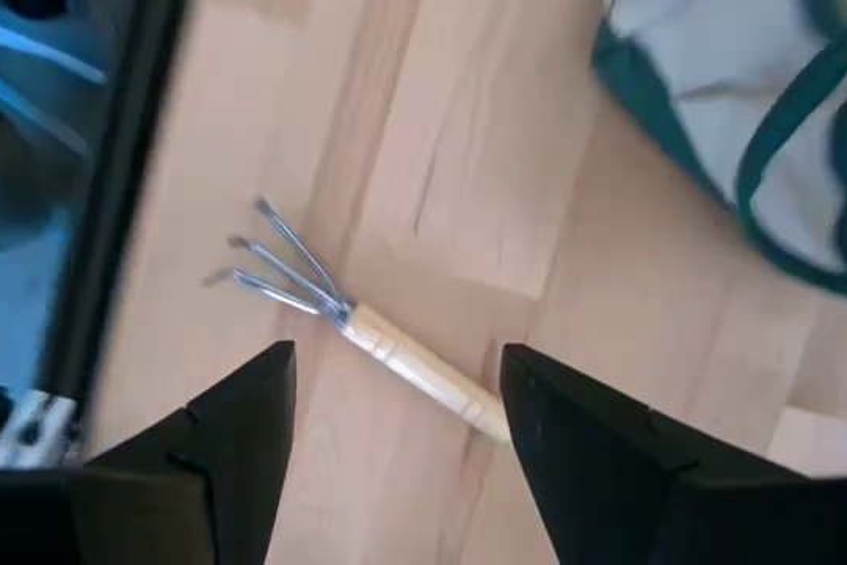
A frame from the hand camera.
Where does the hand fork at [359, 320] sit laterally compared with the fingertips? Spell it out.
Answer: Left: one centimetre
How far from the camera would you say the hand fork at [359, 320] is? Spell it out.
Answer: Twenty-three centimetres
